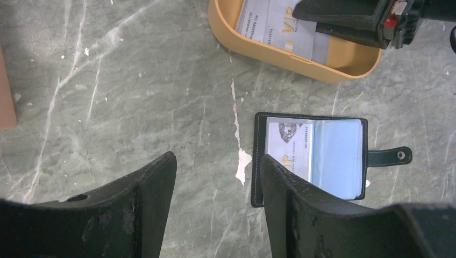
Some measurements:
Sideways, where's the pale credit card at (290, 135) compared to the fingertips? In inches, please. Answer in a sentence.
The side offset from the fingertips to the pale credit card at (290, 135) works out to 3.0in to the right.
For the black card holder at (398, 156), what's the left/right correction for the gripper? In inches, please. Answer in a sentence.
With respect to the gripper tips, the lateral displacement of the black card holder is 9.4in to the right.
Please estimate how far the pale credit card at (290, 135) lies ahead of the gripper tips along its pointing axis. In inches, please. Answer in a sentence.
The forward distance from the fingertips along the gripper's pointing direction to the pale credit card at (290, 135) is 3.1in.
